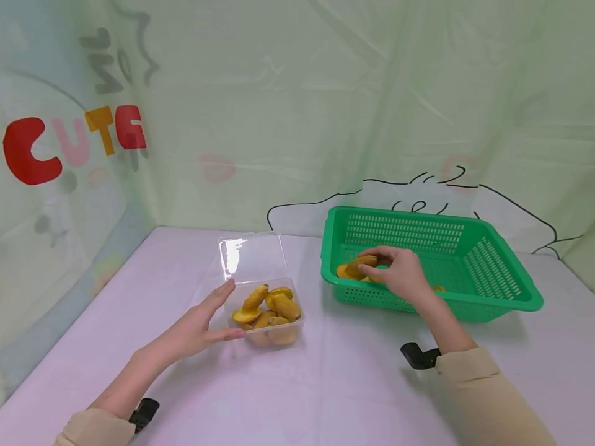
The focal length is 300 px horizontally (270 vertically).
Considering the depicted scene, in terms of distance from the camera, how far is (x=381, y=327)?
1.800 ft

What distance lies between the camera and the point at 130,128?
60.6cm

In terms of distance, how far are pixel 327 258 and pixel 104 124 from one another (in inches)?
19.91

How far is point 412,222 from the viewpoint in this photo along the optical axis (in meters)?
0.701

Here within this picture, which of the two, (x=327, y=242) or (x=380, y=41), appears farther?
(x=327, y=242)

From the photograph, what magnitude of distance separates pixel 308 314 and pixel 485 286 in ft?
1.161

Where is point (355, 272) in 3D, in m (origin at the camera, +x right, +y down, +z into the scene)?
(0.102, 0.097, 0.534)

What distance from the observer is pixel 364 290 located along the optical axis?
53.3 cm

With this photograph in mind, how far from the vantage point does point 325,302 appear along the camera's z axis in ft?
1.951

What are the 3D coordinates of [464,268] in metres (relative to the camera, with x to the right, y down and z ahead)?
(0.366, 0.110, 0.675)

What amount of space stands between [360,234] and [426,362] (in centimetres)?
37.0

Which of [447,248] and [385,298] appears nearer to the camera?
[385,298]

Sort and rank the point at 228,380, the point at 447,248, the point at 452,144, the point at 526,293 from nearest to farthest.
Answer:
the point at 228,380
the point at 526,293
the point at 452,144
the point at 447,248

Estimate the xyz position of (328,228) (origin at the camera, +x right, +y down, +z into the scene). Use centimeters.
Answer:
(6.6, 1.3, 63.4)

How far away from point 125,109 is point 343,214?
522 millimetres

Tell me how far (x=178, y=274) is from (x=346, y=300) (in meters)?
0.363

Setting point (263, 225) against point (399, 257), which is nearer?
point (399, 257)

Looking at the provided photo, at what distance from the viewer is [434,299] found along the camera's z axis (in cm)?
41.2

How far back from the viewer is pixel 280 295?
0.529 m

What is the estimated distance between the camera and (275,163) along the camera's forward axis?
2.134 feet

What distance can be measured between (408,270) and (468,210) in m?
0.360

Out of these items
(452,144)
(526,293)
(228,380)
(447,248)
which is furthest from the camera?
(447,248)

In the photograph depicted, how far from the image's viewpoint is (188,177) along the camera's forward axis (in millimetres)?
682
